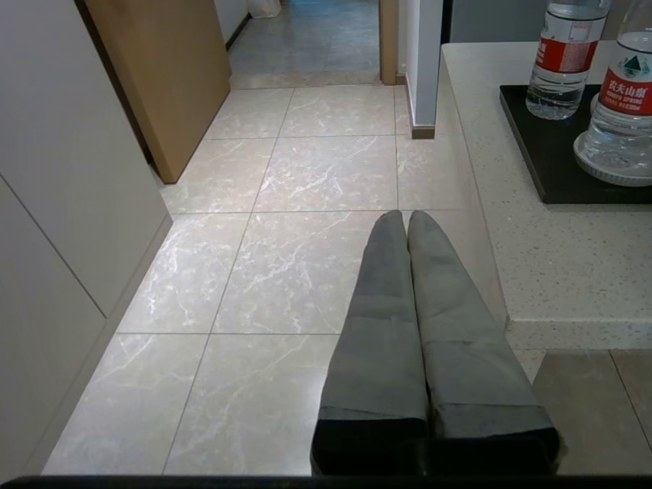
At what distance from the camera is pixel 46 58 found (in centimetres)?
122.2

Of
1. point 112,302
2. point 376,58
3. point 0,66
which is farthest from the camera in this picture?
point 376,58

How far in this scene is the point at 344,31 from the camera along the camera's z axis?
365.4 centimetres

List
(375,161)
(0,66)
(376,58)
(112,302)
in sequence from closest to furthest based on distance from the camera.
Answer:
(0,66), (112,302), (375,161), (376,58)

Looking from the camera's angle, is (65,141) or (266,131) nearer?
(65,141)

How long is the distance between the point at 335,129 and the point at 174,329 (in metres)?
1.418

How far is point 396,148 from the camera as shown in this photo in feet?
7.211

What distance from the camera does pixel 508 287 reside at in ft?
1.196

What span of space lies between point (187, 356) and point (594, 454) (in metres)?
1.153

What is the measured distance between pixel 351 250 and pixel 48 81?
3.424 ft

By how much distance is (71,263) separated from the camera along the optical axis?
1.303m

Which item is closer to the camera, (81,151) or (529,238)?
(529,238)

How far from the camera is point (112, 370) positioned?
1384 mm

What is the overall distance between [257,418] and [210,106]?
194.0 centimetres

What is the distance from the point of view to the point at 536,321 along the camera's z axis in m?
0.336

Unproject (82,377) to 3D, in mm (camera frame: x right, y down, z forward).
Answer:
(-699, 386, 1337)

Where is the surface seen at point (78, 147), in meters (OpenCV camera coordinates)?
(-0.706, -0.279, 1.340)

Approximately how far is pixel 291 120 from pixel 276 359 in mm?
1607

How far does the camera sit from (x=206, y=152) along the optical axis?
236.9cm

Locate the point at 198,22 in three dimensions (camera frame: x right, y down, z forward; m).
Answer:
(-0.686, -1.211, 2.490)

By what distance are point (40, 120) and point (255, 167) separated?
109.5 cm

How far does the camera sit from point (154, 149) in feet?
6.673

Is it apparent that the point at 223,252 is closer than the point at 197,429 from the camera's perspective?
No
